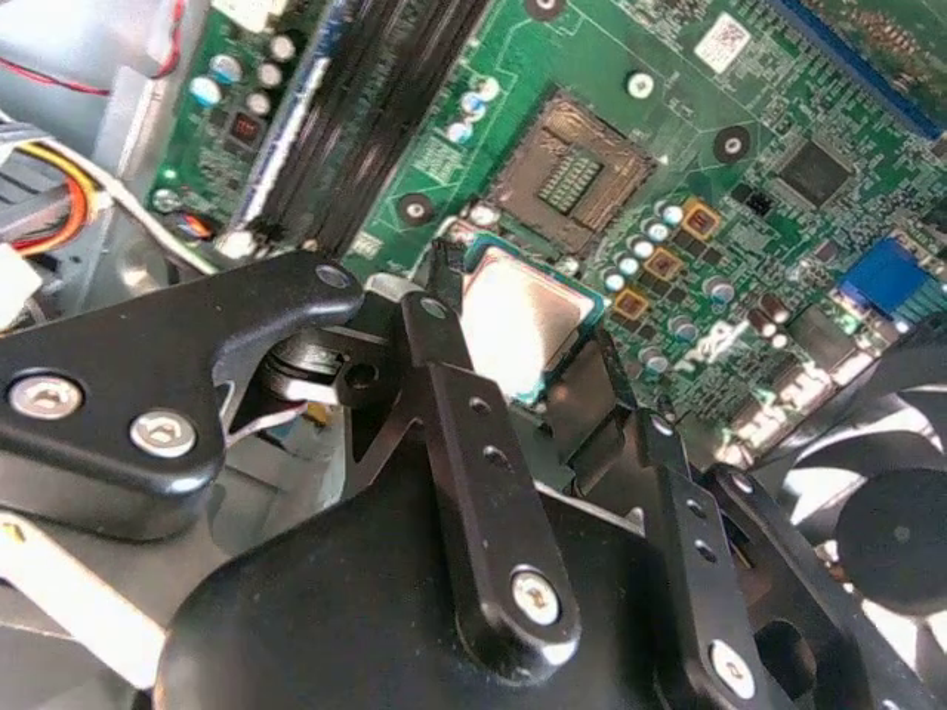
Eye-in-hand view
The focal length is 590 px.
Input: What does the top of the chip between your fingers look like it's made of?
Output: Shiny, silvery metal
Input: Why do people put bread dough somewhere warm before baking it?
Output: Warmth makes the yeast more active, so the dough rises faster.
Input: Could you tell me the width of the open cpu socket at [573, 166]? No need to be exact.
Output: approximately 40 mm
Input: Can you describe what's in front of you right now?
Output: I'm looking down into an open computer case with a green motherboard inside. My black gripper is holding a processor with a shiny metal lid near an empty square socket. There are memory slots to the left, a blue connector on the right and a fan at the lower right.
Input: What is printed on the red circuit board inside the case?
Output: The circuit board inside the case is green, not red.
